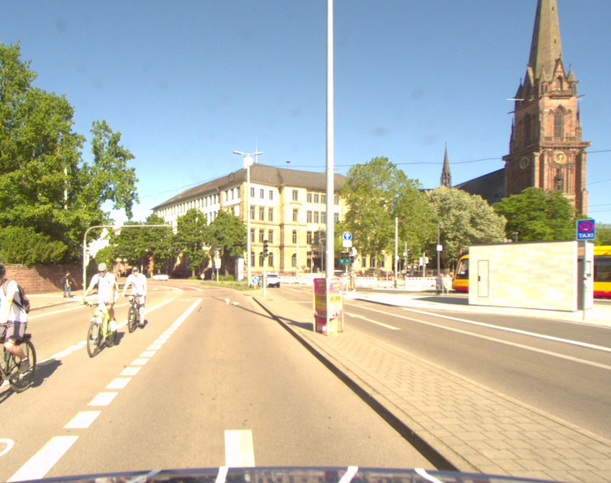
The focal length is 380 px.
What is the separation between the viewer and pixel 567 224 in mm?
86469

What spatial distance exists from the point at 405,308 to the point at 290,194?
207 feet

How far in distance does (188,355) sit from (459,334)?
762 cm

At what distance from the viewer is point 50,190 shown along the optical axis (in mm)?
27234

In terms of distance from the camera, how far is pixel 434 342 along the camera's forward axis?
982 centimetres

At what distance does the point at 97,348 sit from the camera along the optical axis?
22.2 ft

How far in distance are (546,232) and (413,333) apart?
82.7 m

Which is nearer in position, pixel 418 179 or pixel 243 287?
pixel 243 287

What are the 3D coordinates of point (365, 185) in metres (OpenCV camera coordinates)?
(8.69, -8.93, 66.75)

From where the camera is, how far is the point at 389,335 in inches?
418

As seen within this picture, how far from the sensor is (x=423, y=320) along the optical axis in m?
14.8

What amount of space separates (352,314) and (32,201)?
26.8 m

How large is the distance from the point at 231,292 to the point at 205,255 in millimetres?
47147

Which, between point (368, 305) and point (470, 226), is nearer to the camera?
point (368, 305)

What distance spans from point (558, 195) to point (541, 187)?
4.79 m

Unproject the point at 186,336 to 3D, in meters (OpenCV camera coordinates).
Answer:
(-3.27, 2.57, 9.77)

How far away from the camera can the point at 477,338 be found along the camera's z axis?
1080cm

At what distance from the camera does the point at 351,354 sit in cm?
723

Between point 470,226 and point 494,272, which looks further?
point 470,226

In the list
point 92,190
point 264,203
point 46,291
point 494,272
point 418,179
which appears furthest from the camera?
point 264,203

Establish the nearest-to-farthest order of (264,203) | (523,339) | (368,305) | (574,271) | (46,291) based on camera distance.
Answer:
(523,339) → (574,271) → (368,305) → (46,291) → (264,203)

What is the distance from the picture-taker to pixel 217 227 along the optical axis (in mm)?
65195

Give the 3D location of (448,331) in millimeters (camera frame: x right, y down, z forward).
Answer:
(3914, 2639, 11945)
